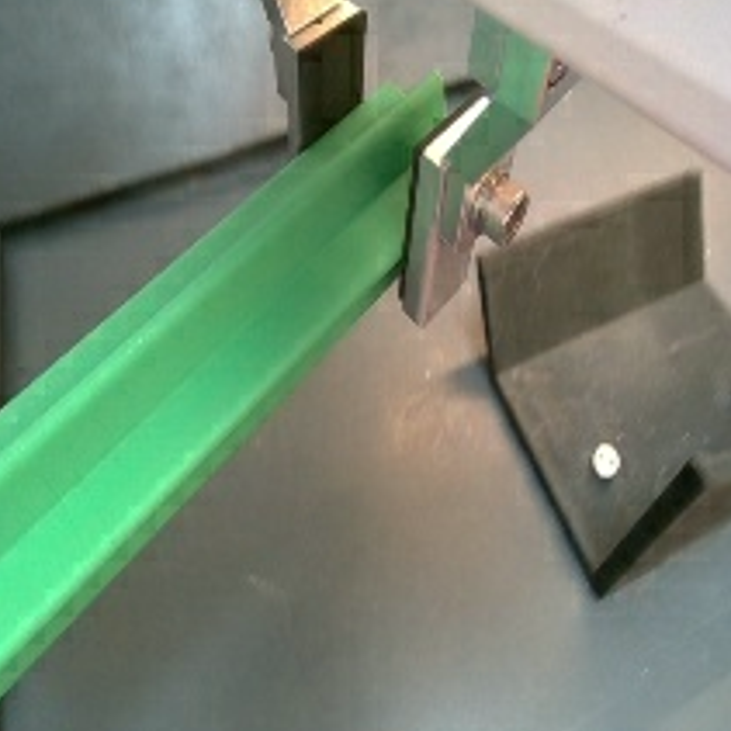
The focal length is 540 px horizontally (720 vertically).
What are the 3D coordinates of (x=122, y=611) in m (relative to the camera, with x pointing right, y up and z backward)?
(-0.088, -0.067, -0.195)

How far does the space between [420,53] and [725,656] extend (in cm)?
26.6

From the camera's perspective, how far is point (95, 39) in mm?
266

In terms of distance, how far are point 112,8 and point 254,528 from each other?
211 mm

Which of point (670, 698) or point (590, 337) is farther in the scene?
point (590, 337)

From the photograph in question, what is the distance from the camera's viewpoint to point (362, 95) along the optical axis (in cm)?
15.5

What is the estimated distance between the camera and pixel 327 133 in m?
0.149

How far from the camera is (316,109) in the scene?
147 mm

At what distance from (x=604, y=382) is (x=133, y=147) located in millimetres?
248

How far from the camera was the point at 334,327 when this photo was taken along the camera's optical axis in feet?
0.438

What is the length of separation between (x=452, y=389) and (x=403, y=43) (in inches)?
6.60

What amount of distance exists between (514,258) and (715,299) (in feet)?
0.359

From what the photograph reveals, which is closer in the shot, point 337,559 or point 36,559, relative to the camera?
point 36,559

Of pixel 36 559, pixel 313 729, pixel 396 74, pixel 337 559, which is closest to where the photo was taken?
pixel 36 559

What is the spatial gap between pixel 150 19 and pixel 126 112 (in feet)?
0.127

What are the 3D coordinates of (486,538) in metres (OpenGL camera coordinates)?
(0.047, -0.050, -0.215)

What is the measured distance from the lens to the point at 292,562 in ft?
0.677

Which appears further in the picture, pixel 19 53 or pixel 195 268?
pixel 19 53

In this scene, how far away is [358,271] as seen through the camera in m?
0.139

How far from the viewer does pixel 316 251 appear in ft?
0.459

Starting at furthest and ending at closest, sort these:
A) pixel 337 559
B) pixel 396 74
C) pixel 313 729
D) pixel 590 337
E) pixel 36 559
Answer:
pixel 396 74, pixel 590 337, pixel 337 559, pixel 313 729, pixel 36 559

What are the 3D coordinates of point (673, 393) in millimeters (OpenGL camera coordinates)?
(133, -9, -240)

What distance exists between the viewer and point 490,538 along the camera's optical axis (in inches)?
8.46
